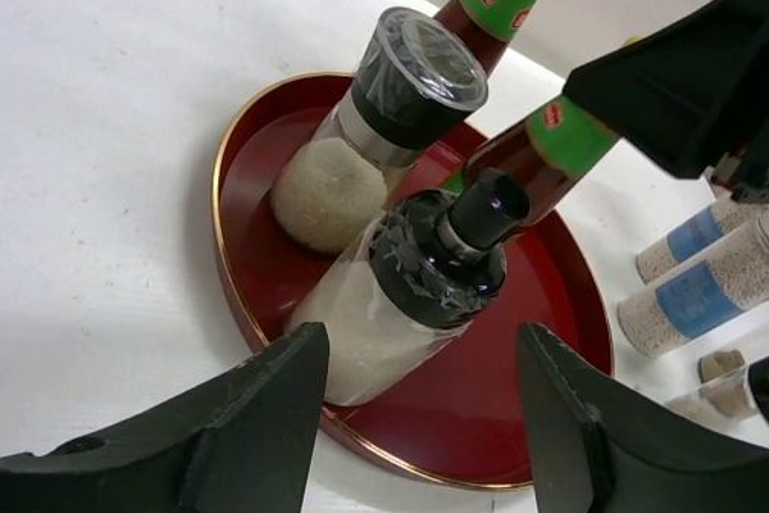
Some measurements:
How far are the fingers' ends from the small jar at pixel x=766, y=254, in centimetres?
37.0 cm.

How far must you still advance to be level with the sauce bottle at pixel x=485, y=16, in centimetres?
24.0 cm.

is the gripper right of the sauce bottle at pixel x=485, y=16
Nope.

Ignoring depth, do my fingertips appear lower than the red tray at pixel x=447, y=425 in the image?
Nope.

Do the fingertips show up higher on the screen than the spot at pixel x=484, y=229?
Nope.

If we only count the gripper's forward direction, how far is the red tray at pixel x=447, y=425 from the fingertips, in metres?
0.064 m.

